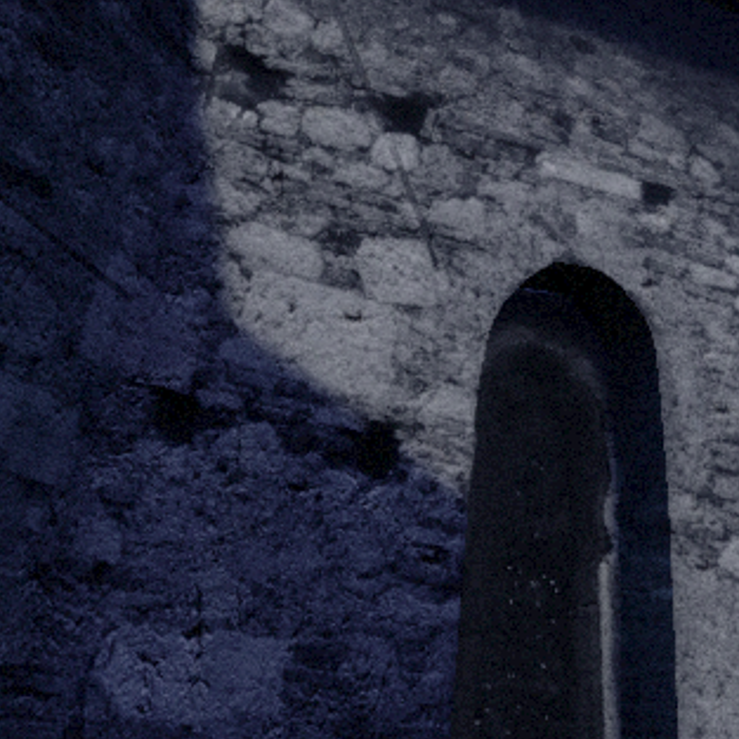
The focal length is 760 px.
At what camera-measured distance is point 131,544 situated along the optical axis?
2.52 meters

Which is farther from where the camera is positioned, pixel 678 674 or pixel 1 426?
pixel 678 674

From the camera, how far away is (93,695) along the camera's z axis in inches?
92.9

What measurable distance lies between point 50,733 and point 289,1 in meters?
3.04

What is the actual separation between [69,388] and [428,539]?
4.70ft

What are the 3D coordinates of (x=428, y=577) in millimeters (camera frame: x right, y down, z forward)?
(211, 782, 2873)

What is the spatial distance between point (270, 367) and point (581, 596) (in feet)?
5.79

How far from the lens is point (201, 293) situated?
2843 millimetres

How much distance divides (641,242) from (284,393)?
1.92 metres

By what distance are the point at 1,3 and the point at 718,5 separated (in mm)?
3783

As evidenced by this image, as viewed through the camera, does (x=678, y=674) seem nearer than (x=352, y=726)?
No

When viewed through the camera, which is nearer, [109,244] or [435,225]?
[109,244]

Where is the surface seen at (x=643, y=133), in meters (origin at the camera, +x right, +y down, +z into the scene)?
(1.34, -1.17, 3.88)

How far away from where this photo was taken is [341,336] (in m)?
3.01

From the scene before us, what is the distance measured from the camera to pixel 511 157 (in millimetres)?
3547

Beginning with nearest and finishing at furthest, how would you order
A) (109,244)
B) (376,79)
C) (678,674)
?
(109,244) → (678,674) → (376,79)

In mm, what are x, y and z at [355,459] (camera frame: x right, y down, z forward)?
(-65, 343, 2890)

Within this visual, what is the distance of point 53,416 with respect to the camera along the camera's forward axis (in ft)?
7.84

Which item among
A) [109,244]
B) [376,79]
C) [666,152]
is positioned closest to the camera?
[109,244]

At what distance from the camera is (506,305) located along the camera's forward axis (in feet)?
12.2

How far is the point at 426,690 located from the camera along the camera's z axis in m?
2.76

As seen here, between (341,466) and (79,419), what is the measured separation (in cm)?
97

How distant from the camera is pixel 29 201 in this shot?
226 centimetres
